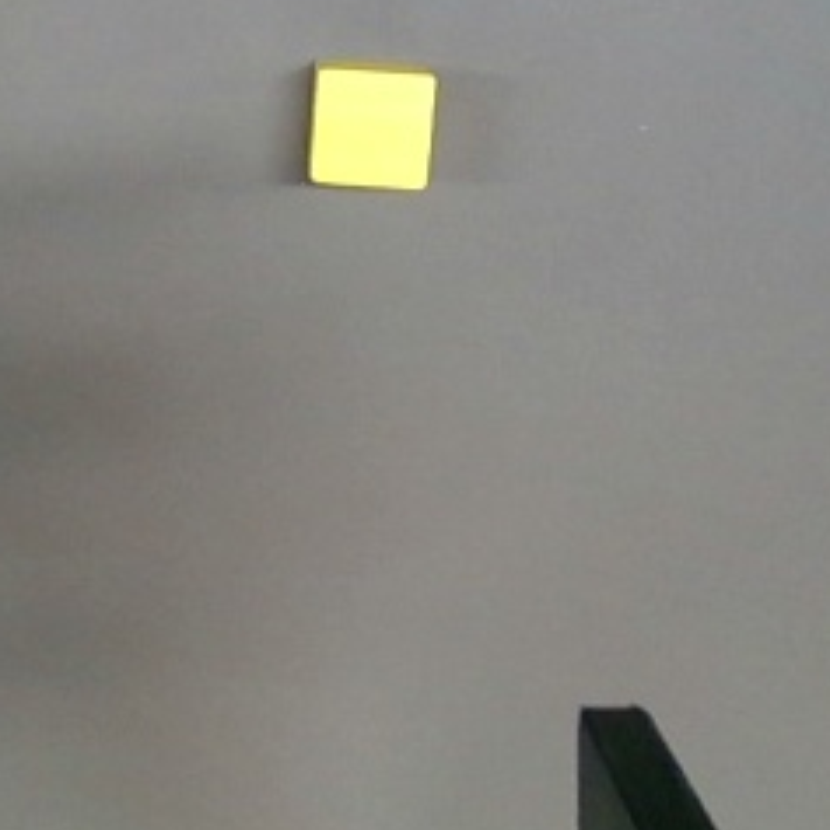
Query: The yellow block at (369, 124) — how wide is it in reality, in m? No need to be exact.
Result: Around 0.05 meters.
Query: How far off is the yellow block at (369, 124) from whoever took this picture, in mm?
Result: Around 572 millimeters.
